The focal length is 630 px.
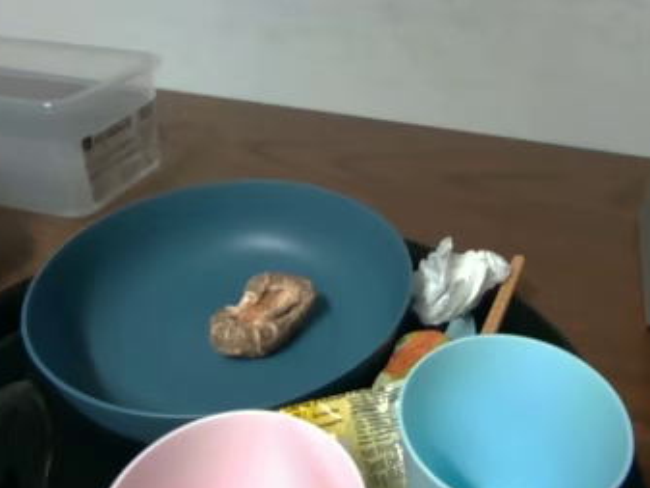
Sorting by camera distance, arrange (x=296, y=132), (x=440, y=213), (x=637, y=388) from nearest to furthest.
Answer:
(x=637, y=388)
(x=440, y=213)
(x=296, y=132)

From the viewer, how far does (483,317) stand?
33.8 centimetres

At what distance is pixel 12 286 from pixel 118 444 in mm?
140

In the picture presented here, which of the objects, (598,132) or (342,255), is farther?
(598,132)

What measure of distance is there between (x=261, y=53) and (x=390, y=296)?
41.4cm

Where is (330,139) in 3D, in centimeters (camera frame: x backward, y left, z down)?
(-61.2, -0.7, -10.3)

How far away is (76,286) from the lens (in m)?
0.365

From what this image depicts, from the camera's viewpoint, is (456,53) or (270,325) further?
(456,53)

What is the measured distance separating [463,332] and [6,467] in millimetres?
262

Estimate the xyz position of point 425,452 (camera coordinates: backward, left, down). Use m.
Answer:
(-0.246, -0.039, 0.080)

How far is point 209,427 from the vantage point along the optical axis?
0.211m

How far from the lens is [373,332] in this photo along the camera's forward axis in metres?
0.337

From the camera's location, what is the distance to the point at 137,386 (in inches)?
13.15

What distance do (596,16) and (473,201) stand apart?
0.199 metres

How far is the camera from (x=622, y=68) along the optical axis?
1.732 ft

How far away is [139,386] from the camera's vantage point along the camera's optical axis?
1.096ft

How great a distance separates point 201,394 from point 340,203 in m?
0.145

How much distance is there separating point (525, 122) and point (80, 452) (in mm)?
470

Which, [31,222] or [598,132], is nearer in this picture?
[31,222]

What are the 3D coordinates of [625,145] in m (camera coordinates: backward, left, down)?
(-0.561, -0.281, -0.091)

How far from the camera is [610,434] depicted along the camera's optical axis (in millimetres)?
214

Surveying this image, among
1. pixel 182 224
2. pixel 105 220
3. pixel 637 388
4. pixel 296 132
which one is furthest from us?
pixel 296 132

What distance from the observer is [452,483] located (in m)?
0.260
